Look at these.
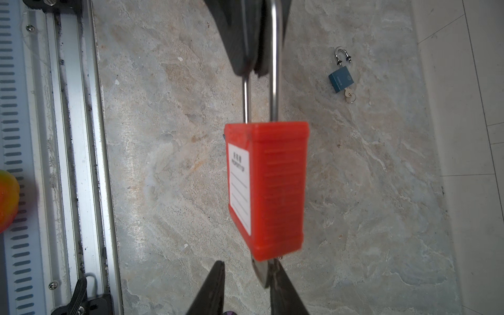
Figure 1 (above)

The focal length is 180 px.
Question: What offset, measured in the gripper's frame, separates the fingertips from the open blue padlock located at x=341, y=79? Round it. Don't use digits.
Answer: right by twenty-one centimetres; up by eight centimetres; forward by thirty-five centimetres

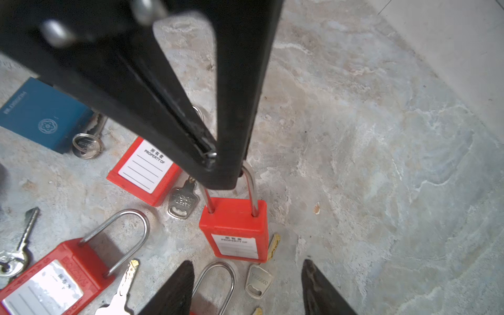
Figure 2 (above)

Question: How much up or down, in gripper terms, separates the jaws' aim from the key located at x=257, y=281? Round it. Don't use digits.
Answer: down by six centimetres

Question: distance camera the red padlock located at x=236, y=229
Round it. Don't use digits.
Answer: ten centimetres

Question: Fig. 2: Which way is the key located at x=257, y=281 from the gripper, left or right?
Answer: right

